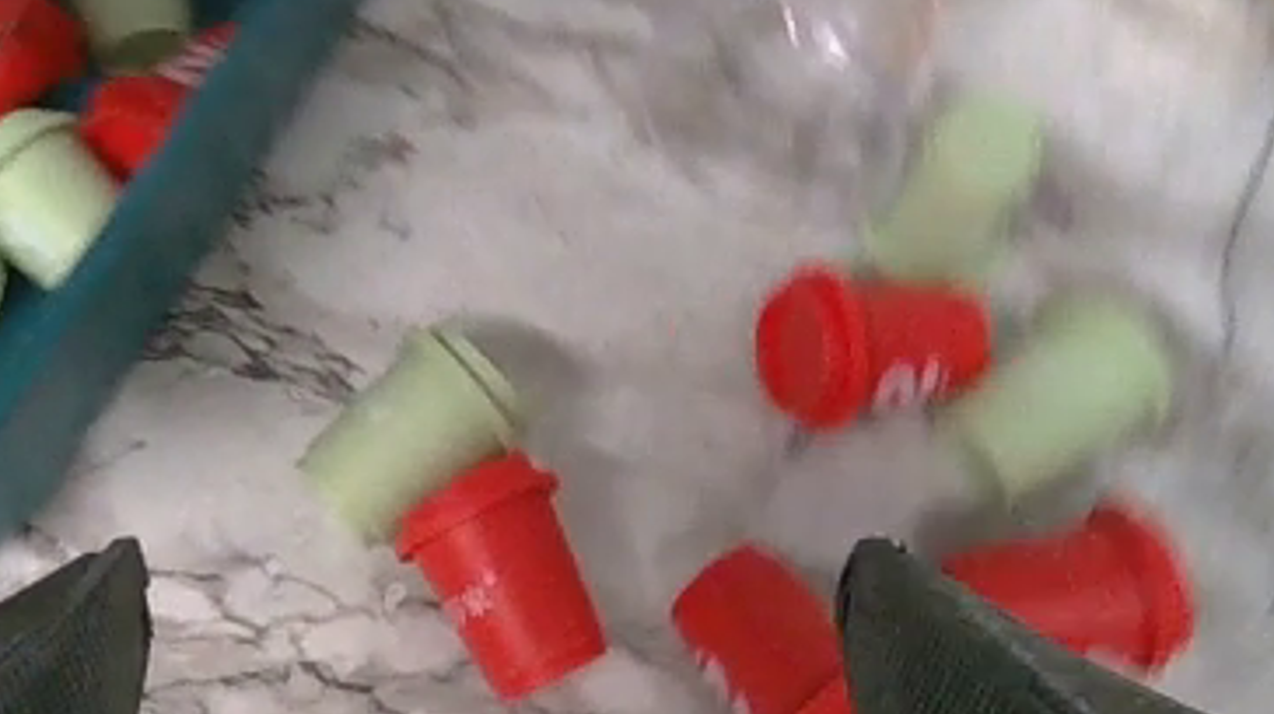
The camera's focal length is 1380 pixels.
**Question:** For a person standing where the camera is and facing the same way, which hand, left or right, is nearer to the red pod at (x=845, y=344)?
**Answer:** right

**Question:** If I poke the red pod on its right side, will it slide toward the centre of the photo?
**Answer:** yes

